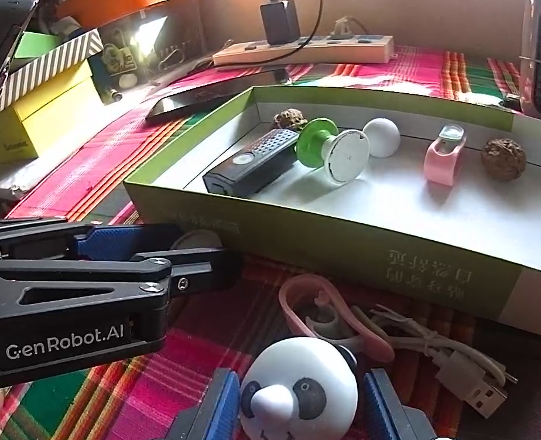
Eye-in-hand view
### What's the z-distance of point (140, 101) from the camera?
I'd say 0.511 m.

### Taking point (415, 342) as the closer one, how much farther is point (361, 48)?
0.297 m behind.

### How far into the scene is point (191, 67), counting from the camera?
Roughly 0.601 m.

